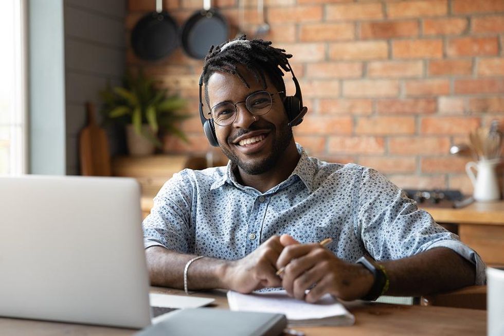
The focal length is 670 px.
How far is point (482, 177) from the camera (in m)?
3.06
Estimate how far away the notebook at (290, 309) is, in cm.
125.8
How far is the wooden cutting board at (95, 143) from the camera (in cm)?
333.2
